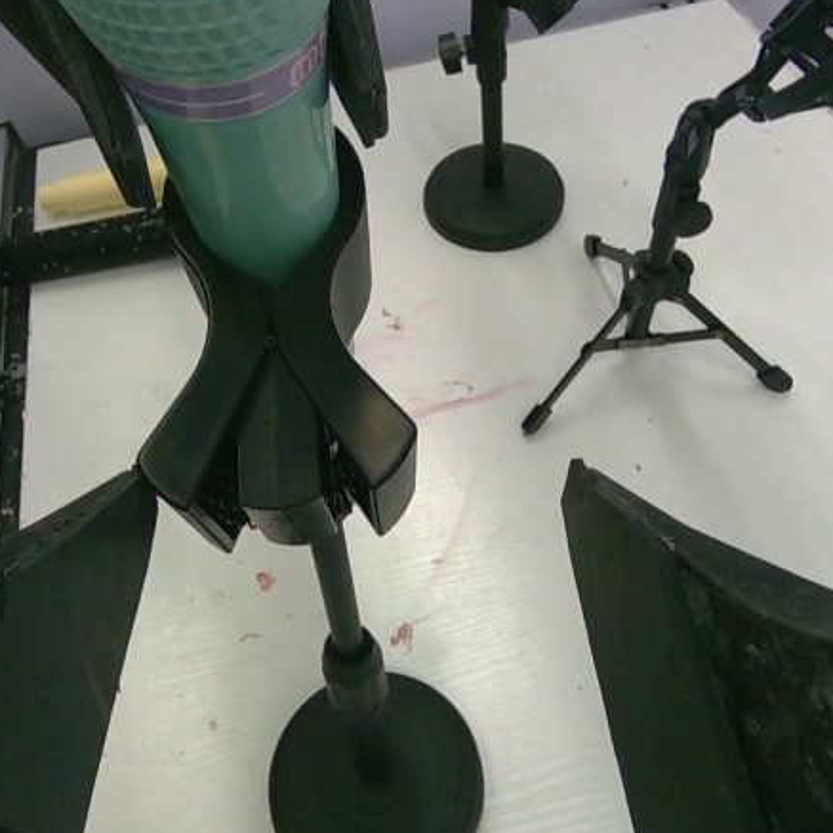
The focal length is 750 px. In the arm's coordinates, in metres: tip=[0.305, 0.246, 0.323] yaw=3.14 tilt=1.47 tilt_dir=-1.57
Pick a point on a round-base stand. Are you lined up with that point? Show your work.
Round-base stand: pixel (426, 795)
Going straight down, the gripper lands at: (359, 488)
Gap right in the picture ≈ 0.005 m
Gap up in the picture ≈ -0.026 m
Picture right, in the arm's axes = (cos(yaw), sin(yaw)) = (cos(3.14), sin(3.14)) = (-1.000, 0.002)
Picture up, in the arm's axes = (-sin(yaw), cos(yaw)) = (-0.002, -1.000)
Move = gap right × picture right + gap up × picture up = 0.005 × (-1.000, 0.002) + (-0.026) × (-0.002, -1.000) = (-0.005, 0.026) m
Target = tip + move = (0.305, 0.246) + (-0.005, 0.026) = (0.300, 0.272) m
Distance to move = √((-0.005)² + 0.026²) = 0.026 m
Lined up (within 0.02 m)? 0.026 ≥ 0.02, so no
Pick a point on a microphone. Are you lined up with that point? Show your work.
Microphone: pixel (204, 18)
Going straight down, the gripper lands at: (359, 488)
Gap right in the picture ≈ -0.012 m
Gap up in the picture ≈ 0.027 m
Picture right, in the arm's axes = (cos(yaw), sin(yaw)) = (cos(3.14), sin(3.14)) = (-1.000, 0.002)
Picture up, in the arm's axes = (-sin(yaw), cos(yaw)) = (-0.002, -1.000)
Move = gap right × picture right + gap up × picture up = -0.012 × (-1.000, 0.002) + 0.027 × (-0.002, -1.000) = (0.012, -0.027) m
Target = tip + move = (0.305, 0.246) + (0.012, -0.027) = (0.317, 0.219) m
Distance to move = √(0.012² + (-0.027)²) = 0.030 m
Lined up (within 0.02 m)? 0.030 ≥ 0.02, so no
